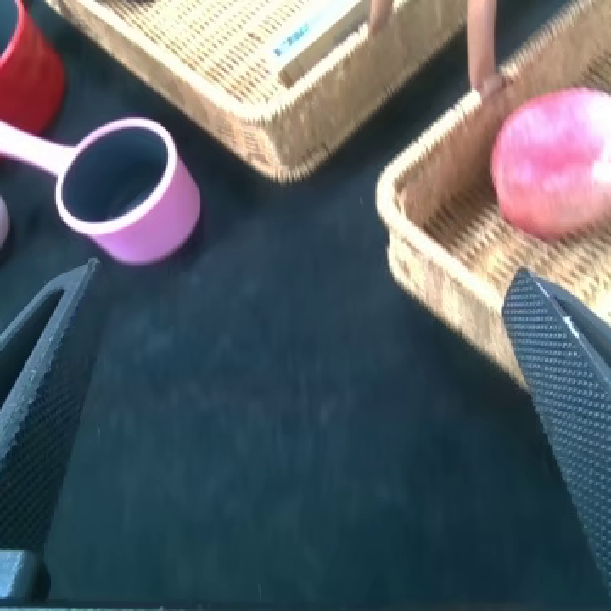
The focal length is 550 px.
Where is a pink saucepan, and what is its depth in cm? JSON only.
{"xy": [126, 187], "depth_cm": 42.5}
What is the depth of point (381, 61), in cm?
35.7
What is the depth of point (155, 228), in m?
0.362
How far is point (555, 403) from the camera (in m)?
0.104
